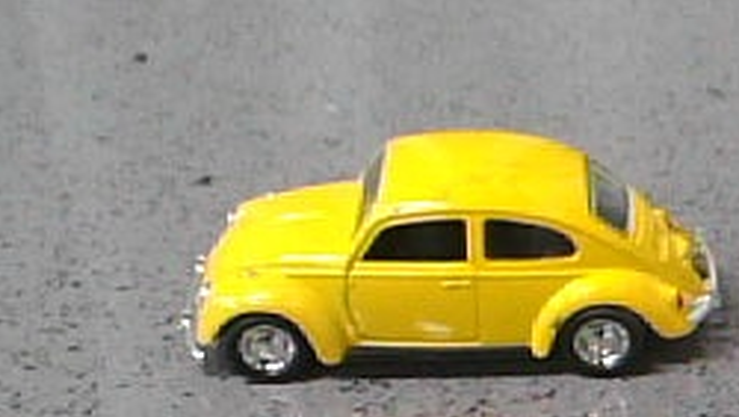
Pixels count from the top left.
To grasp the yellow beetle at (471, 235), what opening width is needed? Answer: 4.7 centimeters
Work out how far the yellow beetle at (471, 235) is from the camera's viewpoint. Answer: 28.7 centimeters
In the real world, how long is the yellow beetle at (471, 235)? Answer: 10.6 centimeters
